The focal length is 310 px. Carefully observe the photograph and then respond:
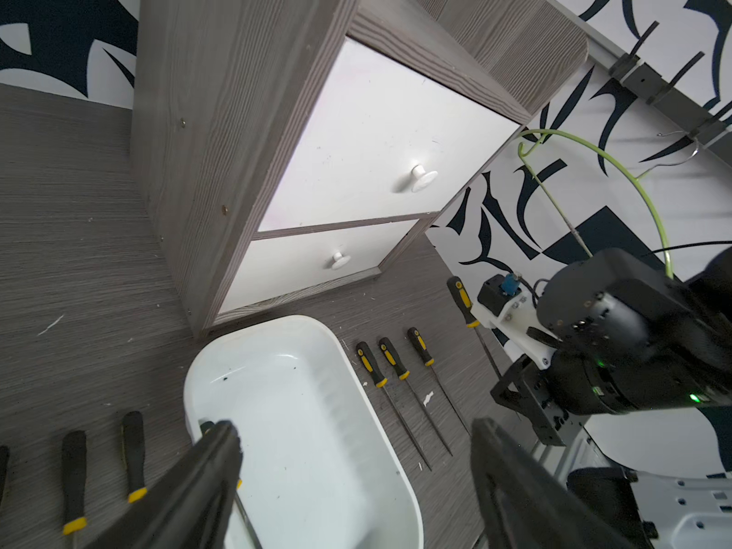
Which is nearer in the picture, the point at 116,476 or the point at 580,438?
the point at 116,476

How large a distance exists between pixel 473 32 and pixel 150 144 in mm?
417

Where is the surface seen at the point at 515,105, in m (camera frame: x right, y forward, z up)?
(0.157, 0.327, 0.167)

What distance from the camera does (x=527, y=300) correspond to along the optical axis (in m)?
0.32

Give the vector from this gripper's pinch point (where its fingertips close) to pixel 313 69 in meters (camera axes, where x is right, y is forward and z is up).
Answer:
(-0.021, 0.053, 0.144)

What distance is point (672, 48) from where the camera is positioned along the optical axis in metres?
0.50

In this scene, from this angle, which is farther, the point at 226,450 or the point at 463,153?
the point at 463,153

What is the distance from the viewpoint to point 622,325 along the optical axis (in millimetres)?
204

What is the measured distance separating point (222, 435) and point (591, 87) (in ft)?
2.52

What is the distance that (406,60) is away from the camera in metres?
0.18

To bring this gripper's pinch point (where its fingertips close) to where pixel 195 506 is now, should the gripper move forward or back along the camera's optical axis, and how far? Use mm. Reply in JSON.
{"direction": "back", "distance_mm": 26}

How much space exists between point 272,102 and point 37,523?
1.011ft

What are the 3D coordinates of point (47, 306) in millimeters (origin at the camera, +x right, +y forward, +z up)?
(-295, 268, -28)

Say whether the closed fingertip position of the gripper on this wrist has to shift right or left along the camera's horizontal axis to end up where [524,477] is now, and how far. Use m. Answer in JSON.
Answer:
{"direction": "right", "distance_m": 0.041}

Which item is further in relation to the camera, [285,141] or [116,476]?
[116,476]

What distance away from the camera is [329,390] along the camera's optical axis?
1.173 feet

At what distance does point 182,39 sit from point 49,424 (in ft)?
1.00

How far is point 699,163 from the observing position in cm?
51.0

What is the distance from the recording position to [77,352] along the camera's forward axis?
263mm

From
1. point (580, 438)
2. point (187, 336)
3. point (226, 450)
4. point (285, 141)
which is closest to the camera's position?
point (226, 450)

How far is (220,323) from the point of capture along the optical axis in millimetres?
329

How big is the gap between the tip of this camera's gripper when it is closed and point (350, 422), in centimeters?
26.7

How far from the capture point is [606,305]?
0.657ft

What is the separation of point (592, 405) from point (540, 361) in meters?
0.05

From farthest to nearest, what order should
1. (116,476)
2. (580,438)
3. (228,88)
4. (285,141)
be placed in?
(580,438)
(116,476)
(228,88)
(285,141)

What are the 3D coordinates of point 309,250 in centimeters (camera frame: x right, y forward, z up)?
(-6.0, 32.3, 2.5)

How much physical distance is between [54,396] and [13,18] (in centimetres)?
43.8
